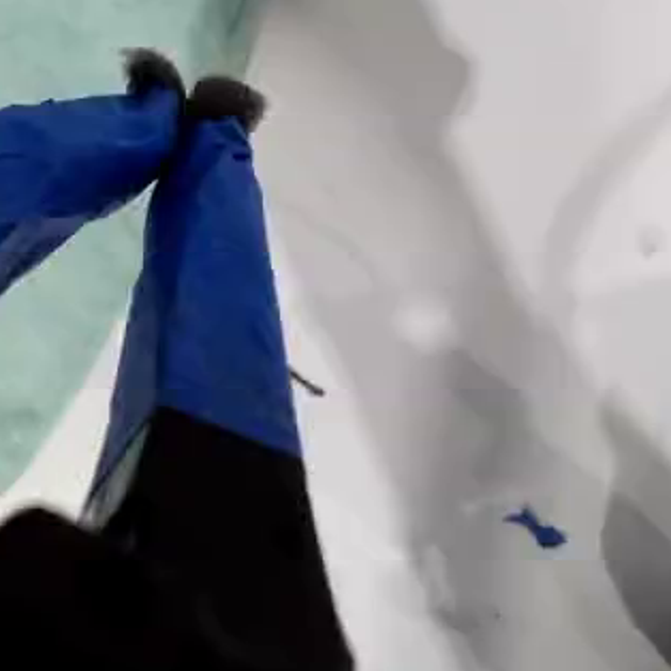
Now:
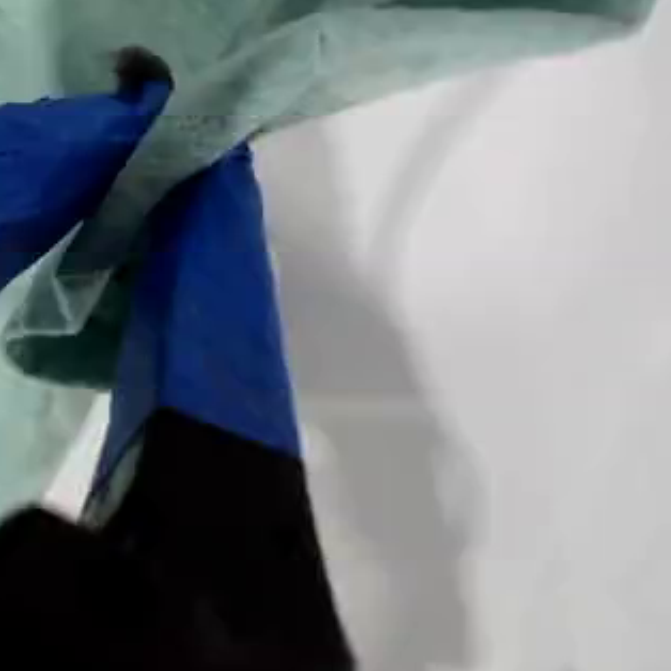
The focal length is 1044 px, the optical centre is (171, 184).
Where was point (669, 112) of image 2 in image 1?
out of view
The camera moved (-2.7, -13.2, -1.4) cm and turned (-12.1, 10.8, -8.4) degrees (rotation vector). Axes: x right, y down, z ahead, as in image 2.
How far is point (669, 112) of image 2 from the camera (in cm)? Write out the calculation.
In image 1: out of view, so can't triangulate
Depth by eye ≈ 19.4 cm
